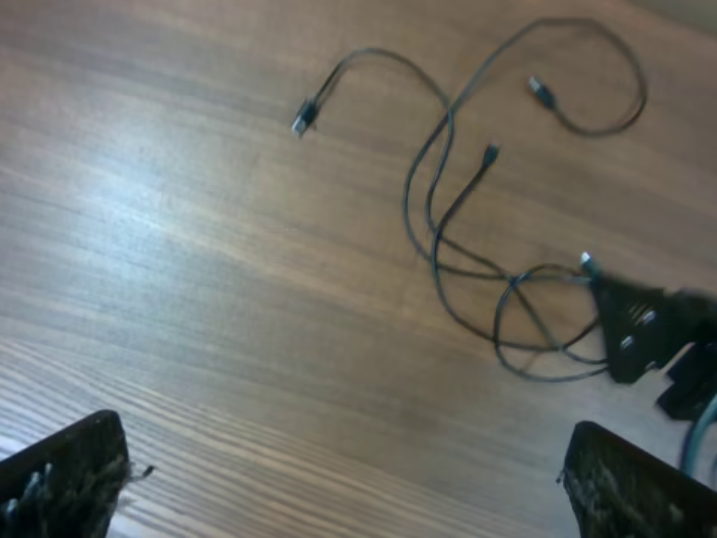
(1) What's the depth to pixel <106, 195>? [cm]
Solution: 41.3 cm
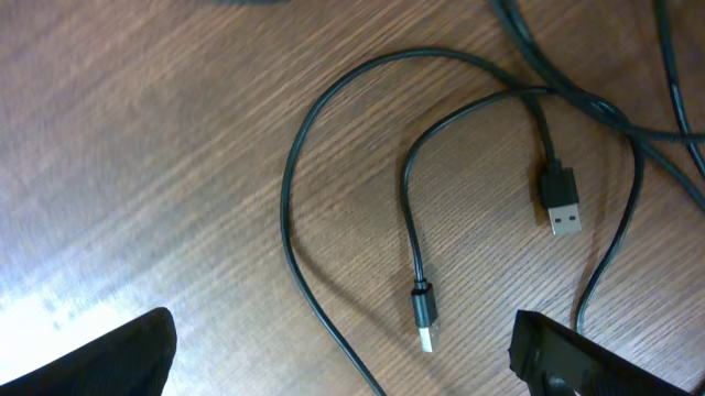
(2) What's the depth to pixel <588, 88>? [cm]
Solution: 17.0 cm
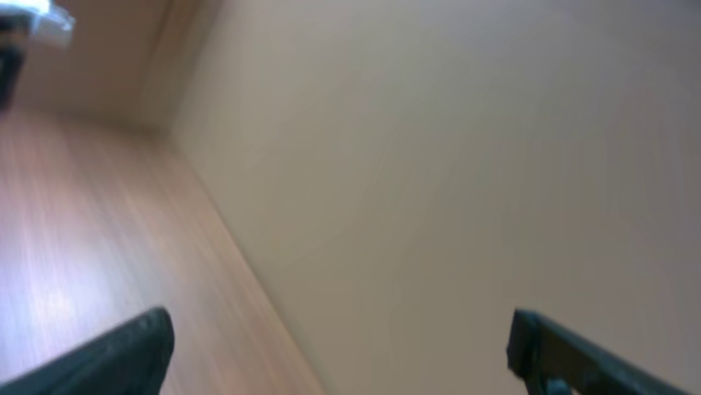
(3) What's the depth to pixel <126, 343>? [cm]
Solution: 7.4 cm
